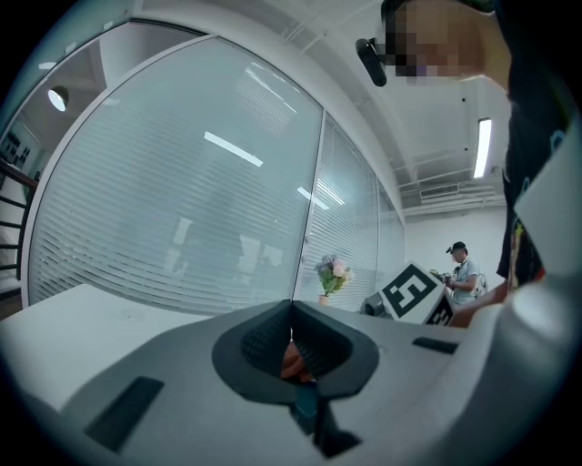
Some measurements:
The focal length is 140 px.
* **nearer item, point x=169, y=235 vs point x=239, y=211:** point x=169, y=235
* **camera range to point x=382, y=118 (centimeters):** 159.6
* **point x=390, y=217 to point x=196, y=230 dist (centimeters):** 232.2
